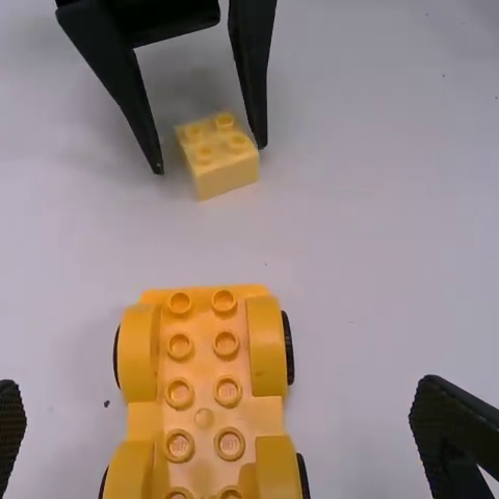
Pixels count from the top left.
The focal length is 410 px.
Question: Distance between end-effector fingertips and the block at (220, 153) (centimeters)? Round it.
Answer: About 13 centimeters from the block at (220, 153).

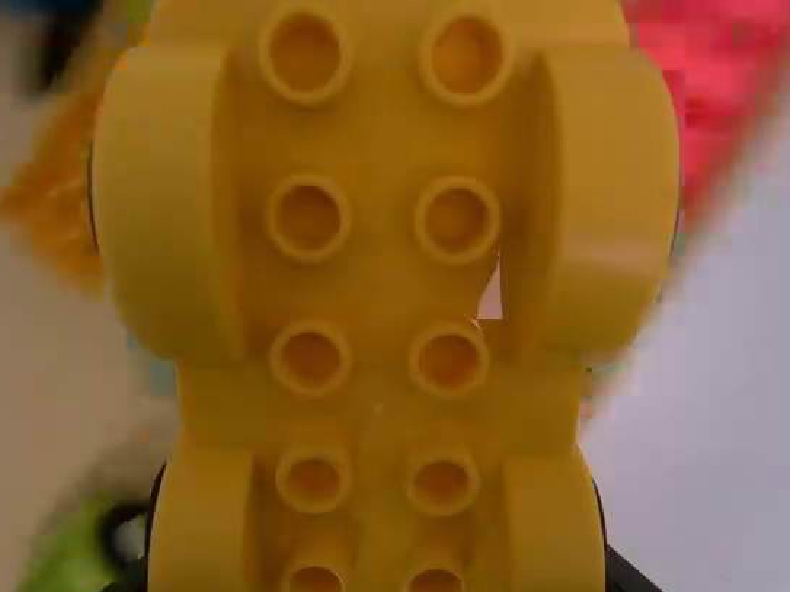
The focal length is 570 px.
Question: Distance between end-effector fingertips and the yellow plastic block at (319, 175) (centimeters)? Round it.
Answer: About 6 centimeters from the yellow plastic block at (319, 175).

